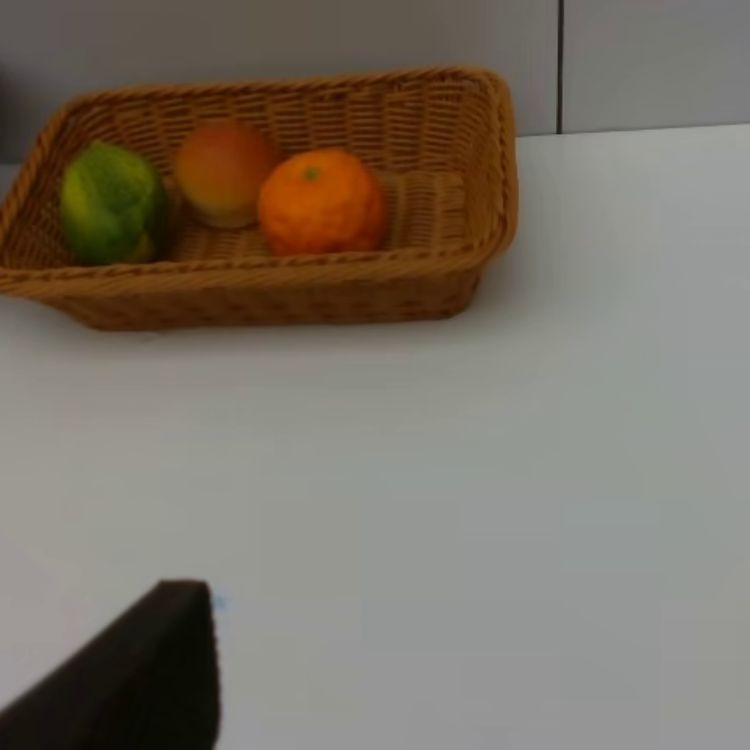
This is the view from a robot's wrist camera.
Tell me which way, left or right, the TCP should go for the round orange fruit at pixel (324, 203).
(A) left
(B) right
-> A
